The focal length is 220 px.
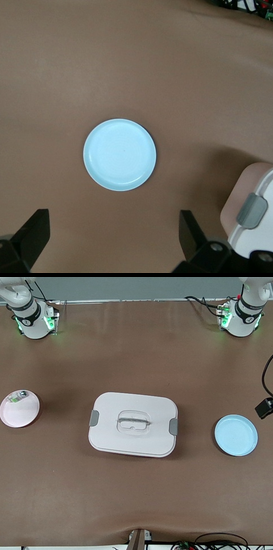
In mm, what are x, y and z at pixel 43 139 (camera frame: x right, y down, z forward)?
(-250, 7, 581)

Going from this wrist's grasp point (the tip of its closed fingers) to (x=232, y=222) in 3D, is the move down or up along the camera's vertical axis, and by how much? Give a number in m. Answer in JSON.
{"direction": "down", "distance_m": 0.118}

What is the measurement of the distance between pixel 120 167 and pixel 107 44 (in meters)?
0.312

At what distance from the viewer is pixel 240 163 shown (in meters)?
0.563

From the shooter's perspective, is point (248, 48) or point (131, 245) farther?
point (131, 245)

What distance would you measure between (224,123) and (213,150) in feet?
0.238

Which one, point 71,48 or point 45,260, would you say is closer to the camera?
point 71,48

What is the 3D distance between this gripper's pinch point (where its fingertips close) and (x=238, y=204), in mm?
399

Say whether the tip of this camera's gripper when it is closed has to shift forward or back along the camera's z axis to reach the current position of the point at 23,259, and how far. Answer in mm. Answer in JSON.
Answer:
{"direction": "back", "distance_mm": 52}

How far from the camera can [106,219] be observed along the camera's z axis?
59.2cm

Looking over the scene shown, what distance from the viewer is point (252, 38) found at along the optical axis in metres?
0.538

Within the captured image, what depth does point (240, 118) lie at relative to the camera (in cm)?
55.4

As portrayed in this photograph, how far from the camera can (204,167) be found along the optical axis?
56.9 centimetres

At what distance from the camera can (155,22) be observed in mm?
545

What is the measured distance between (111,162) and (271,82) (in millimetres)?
440

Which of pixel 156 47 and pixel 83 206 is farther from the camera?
pixel 83 206

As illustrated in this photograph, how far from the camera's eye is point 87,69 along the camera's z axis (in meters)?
0.561

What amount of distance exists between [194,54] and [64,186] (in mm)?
481

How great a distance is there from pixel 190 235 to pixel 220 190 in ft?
1.620

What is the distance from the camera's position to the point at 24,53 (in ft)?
1.852

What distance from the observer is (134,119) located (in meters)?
0.566

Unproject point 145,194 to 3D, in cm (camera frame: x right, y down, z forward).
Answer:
(2.4, 15.2, 58.1)

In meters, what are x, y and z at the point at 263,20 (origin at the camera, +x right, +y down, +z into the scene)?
(0.301, -0.276, 0.534)

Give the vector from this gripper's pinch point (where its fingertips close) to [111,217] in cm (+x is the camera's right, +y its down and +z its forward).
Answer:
(-5.2, 15.7, 42.8)

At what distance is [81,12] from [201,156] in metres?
0.475
